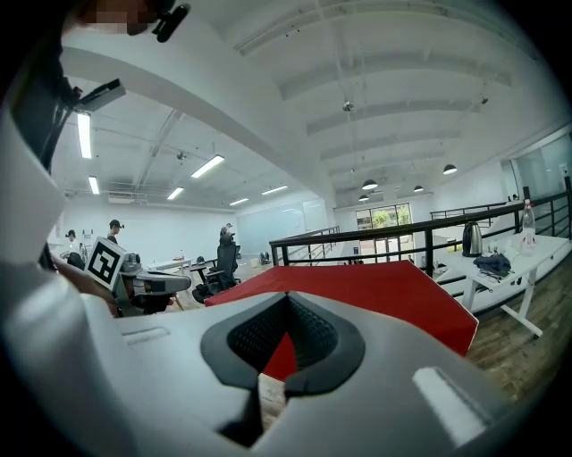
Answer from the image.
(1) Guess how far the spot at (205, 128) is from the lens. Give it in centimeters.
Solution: 241.9
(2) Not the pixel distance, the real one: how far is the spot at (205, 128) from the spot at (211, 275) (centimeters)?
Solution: 320.8
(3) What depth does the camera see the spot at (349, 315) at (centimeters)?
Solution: 7.0
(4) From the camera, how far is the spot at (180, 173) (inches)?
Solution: 152.7
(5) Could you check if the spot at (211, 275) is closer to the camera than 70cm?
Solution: no
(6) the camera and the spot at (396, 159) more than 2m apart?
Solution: yes
